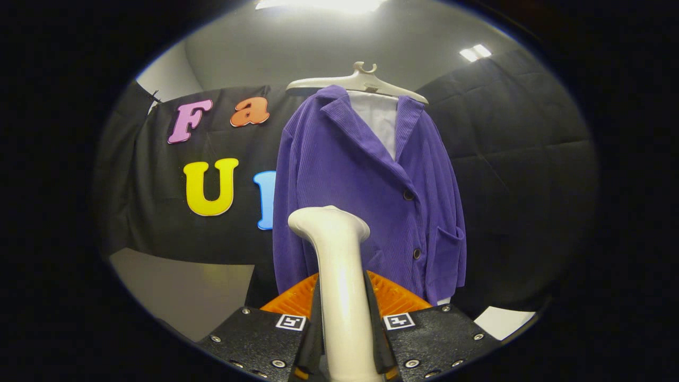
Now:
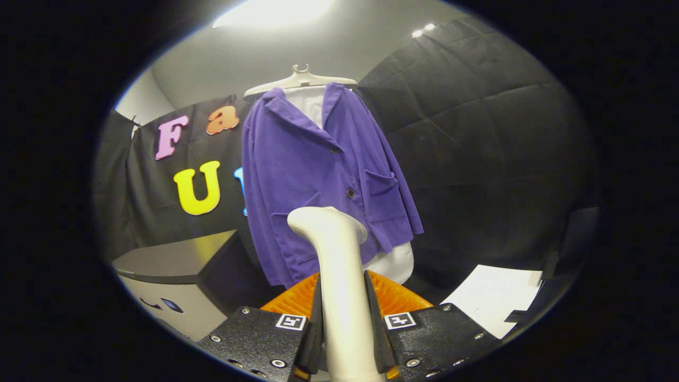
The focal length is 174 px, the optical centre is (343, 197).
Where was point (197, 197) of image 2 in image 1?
[206, 196]
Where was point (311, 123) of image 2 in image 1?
[384, 151]
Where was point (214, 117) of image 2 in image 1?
[241, 107]
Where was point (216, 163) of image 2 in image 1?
[235, 161]
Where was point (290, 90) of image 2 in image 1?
[354, 94]
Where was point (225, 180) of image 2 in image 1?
[241, 183]
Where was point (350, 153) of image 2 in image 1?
[424, 202]
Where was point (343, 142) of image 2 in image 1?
[418, 185]
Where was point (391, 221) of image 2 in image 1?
[444, 279]
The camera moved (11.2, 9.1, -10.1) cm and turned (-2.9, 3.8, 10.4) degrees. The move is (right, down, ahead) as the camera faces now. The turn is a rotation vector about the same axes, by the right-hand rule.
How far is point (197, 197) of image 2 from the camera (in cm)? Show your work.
Same point in image 1: (206, 196)
Lens distortion: too large to triangulate
Depth ~ 72.3 cm
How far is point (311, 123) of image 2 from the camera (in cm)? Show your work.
Same point in image 1: (384, 151)
Lens distortion: too large to triangulate
Depth ~ 38.1 cm
